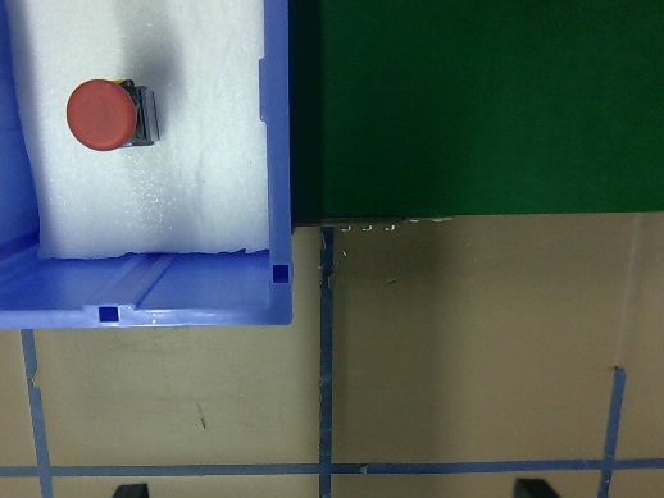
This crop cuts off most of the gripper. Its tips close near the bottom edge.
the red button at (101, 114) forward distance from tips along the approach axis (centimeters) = 18
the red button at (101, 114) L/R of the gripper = left
